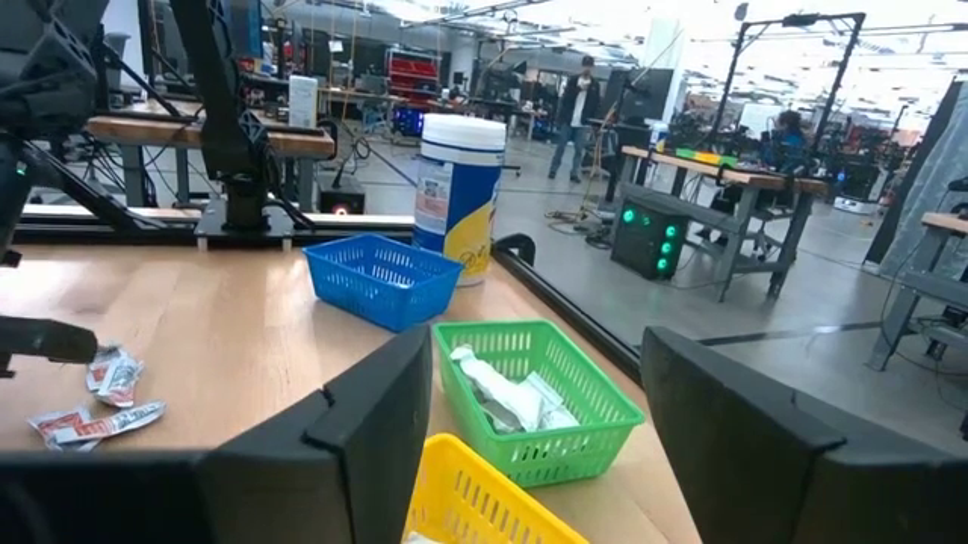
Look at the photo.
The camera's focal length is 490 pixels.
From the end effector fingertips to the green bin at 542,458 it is 25 cm.
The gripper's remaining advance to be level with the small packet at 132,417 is 19 cm.
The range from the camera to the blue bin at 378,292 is 52 cm.
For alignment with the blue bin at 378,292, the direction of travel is left.
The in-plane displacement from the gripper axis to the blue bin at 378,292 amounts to 12 cm to the left and 14 cm down.
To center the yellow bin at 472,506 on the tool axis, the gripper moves 2 cm to the left and 16 cm down.
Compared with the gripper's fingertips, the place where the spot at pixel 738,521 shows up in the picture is lower.
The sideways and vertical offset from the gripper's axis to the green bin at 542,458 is 3 cm to the right and 18 cm down.
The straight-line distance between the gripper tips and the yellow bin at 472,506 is 19 cm.
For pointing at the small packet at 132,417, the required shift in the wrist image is down.
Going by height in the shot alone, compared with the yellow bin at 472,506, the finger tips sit higher.
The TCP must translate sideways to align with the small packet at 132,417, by 26 cm to the left.
